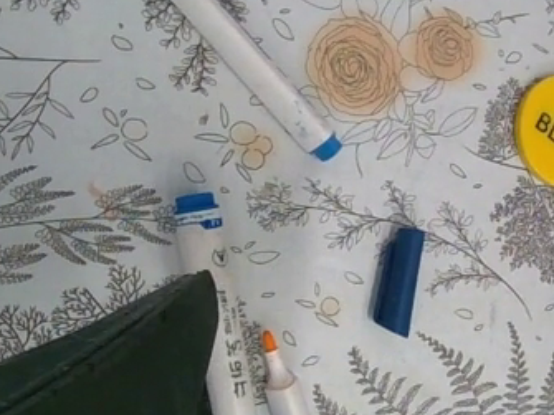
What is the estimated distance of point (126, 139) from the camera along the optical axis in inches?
10.07

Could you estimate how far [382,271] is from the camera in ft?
0.91

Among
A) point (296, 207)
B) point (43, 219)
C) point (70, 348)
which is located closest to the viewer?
point (70, 348)

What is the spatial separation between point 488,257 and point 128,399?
8.18 inches

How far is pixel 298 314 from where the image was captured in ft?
0.88

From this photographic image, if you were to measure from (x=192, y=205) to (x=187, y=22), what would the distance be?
0.217ft

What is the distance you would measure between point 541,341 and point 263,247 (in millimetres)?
130

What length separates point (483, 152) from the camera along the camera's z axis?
290 millimetres

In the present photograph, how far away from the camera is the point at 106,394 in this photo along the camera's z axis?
10.7 cm

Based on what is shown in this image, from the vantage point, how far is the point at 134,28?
25.7cm

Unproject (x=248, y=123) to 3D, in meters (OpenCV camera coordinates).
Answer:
(-0.009, -0.031, 0.266)

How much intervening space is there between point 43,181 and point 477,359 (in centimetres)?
17.7

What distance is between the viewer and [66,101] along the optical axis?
25.1 cm

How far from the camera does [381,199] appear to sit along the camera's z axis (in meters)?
0.28

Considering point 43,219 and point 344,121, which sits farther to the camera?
point 344,121

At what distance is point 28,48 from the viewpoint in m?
0.25

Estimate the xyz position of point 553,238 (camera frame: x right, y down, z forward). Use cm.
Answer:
(12.2, 1.4, 29.8)

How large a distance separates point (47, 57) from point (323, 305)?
127 mm

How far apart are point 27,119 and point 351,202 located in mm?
114

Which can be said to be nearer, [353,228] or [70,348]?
[70,348]

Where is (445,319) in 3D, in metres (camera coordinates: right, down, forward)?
(0.069, 0.046, 0.284)

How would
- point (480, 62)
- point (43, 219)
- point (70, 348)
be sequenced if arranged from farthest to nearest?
1. point (480, 62)
2. point (43, 219)
3. point (70, 348)
